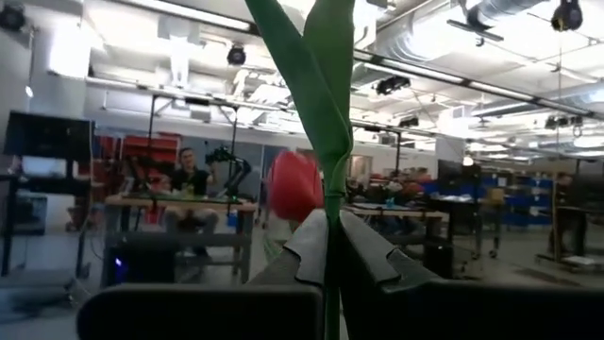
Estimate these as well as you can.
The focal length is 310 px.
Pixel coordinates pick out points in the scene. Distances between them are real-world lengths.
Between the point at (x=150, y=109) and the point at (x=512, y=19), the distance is 4.83 meters.
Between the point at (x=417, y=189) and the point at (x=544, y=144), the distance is 2.58 meters.
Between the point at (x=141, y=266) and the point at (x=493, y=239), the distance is 5.18 meters.
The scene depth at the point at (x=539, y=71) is 4.10 meters.
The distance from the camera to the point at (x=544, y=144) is 4.93 meters.
